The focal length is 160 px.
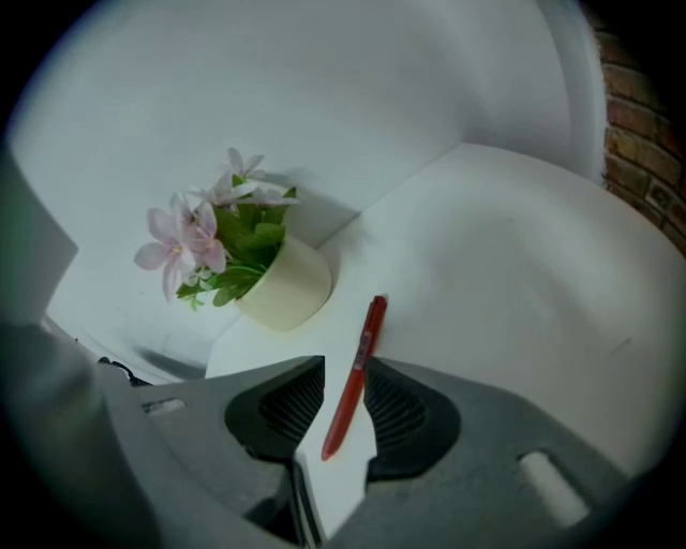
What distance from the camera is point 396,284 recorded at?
0.156m

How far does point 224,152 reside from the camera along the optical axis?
0.170 metres

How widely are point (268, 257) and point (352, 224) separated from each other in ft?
0.510

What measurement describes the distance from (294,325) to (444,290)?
0.608 ft

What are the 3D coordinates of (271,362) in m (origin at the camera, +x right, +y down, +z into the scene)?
(-0.104, 0.126, 0.205)

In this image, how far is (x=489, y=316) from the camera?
91 millimetres

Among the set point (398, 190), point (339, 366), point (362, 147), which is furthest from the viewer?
point (398, 190)

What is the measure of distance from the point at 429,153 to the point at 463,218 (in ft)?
0.552

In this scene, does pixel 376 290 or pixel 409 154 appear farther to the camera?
pixel 409 154

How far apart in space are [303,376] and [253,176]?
0.772 ft

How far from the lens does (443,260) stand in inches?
5.41

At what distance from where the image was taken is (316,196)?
24.5cm

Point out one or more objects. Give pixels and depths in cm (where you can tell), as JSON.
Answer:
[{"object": "flower pot", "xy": [284, 284], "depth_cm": 17.7}, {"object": "desk", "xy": [515, 268]}]

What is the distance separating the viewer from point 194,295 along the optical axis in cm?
13.4

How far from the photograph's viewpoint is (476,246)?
122 millimetres

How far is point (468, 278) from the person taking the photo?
114 millimetres

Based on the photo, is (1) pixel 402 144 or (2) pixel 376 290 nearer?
(2) pixel 376 290

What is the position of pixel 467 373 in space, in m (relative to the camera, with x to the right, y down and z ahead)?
(0.081, 0.065, 0.082)
